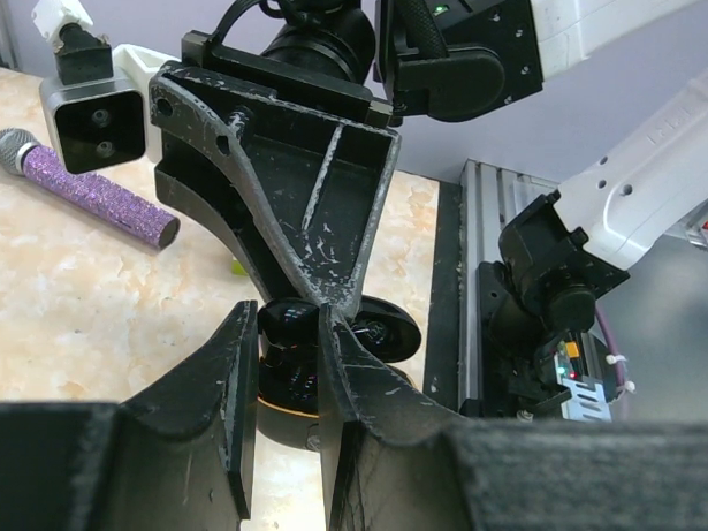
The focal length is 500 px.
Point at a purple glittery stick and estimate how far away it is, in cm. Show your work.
Pixel: (89, 190)
Opposite edges: (91, 212), (109, 180)
Apparent size = √((109 - 91)² + (212 - 180)²) = 37 px
Physical size ≈ 3.8 cm
Distance = focal length · physical size / apparent size = 500 · 3.8 / 37 = 51.4 cm
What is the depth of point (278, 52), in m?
0.237
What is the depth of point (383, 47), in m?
0.263
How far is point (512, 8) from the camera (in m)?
0.235
